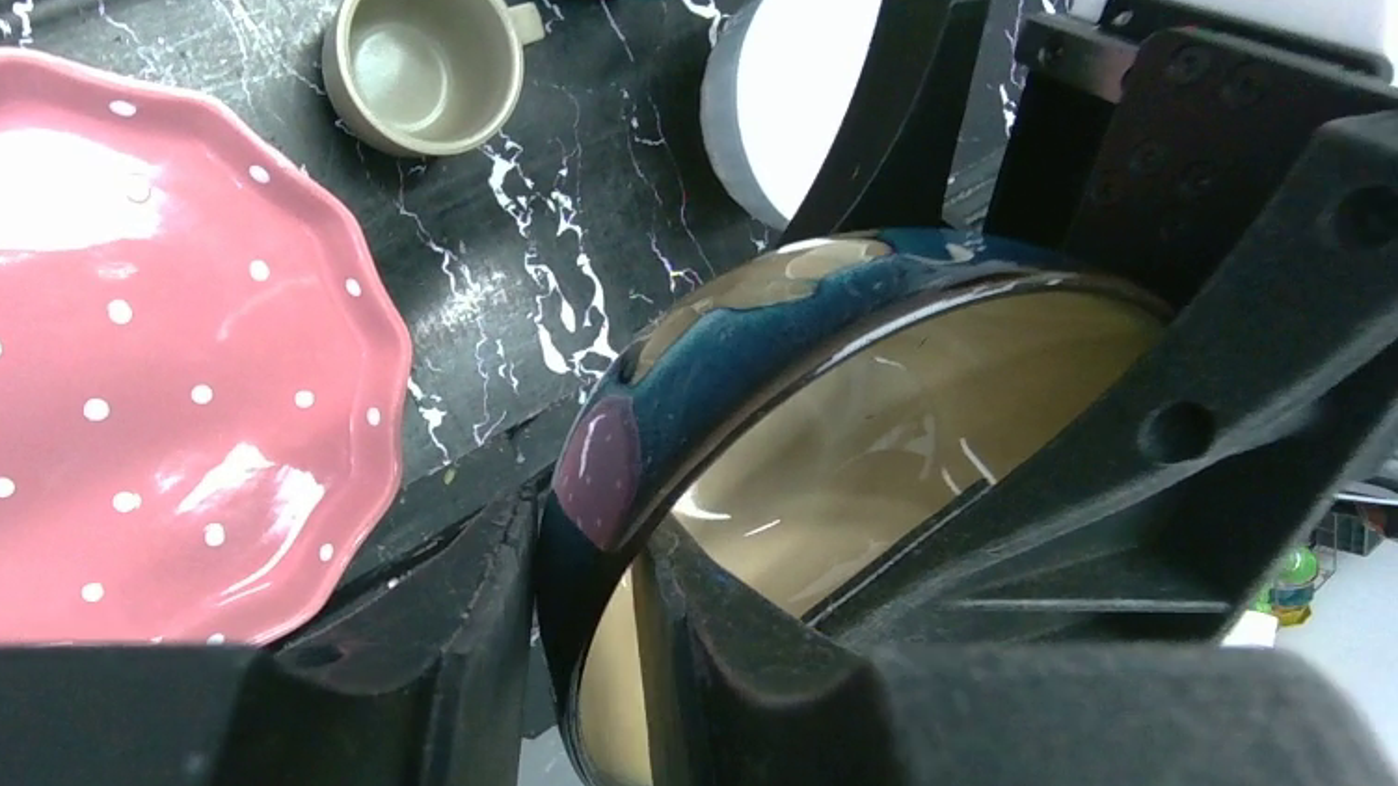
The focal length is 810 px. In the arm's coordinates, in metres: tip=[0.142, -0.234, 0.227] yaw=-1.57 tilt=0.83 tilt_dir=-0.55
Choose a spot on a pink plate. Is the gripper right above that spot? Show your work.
Pink plate: pixel (118, 343)
Spot straight below the gripper: (361, 383)
Offset right in the picture: about -0.074 m
Offset up in the picture: about 0.018 m
Picture right, in the arm's axes = (cos(yaw), sin(yaw)) = (cos(-1.57), sin(-1.57)) = (0.001, -1.000)
Picture up, in the arm's axes = (-sin(yaw), cos(yaw)) = (1.000, 0.001)
Move = offset right * picture right + offset up * picture up = -0.074 * (0.001, -1.000) + 0.018 * (1.000, 0.001) = (0.018, 0.074) m
Target = tip + move = (0.142, -0.234) + (0.018, 0.074) = (0.160, -0.160) m
Length of the move = sqrt(0.018^2 + 0.074^2) = 0.076 m
Lined up (within 0.02 m)? 0.076 >= 0.02, so no
